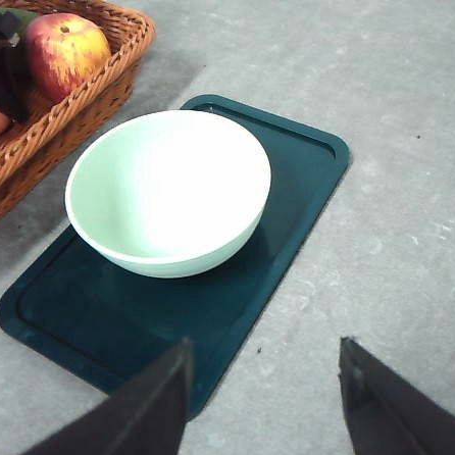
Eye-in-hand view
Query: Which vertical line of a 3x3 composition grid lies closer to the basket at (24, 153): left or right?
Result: left
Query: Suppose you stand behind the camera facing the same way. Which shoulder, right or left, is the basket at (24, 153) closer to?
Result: left
